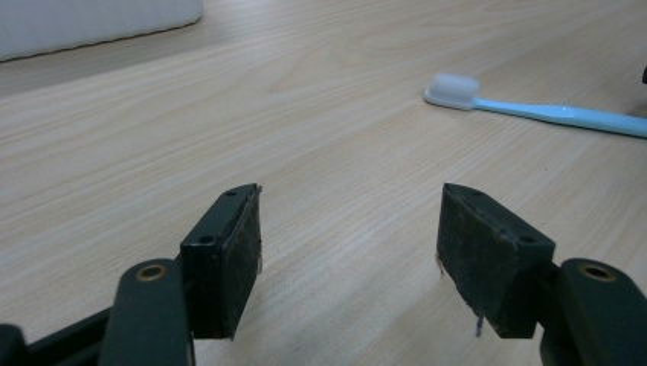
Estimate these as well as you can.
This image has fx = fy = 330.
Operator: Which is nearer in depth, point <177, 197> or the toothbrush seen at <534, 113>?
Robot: point <177, 197>
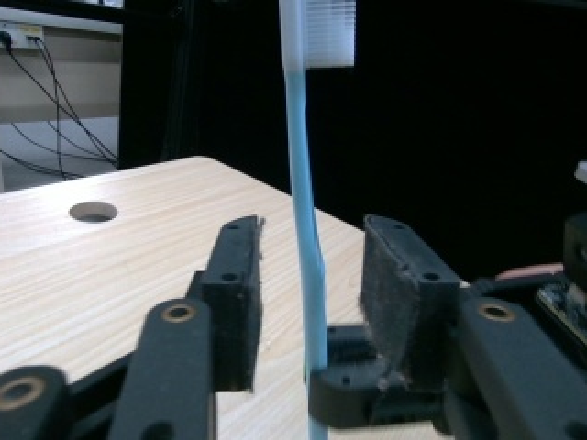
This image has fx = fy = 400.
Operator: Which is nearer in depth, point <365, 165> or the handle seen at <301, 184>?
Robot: handle seen at <301, 184>
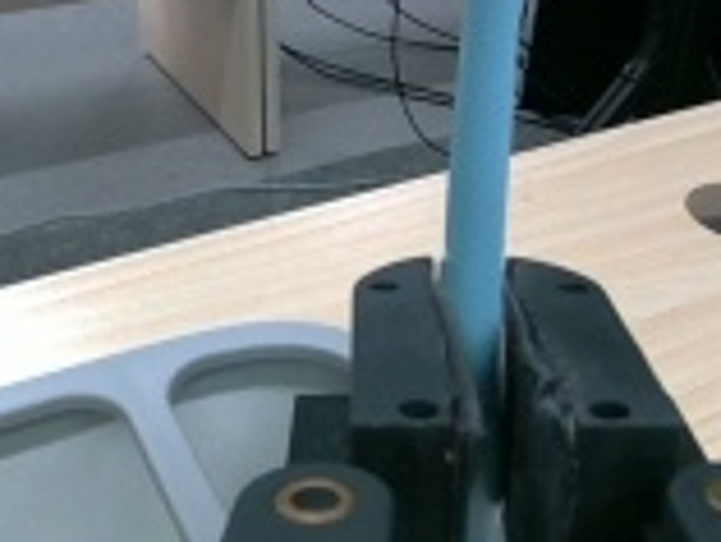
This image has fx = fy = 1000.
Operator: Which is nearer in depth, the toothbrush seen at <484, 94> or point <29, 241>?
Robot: toothbrush seen at <484, 94>
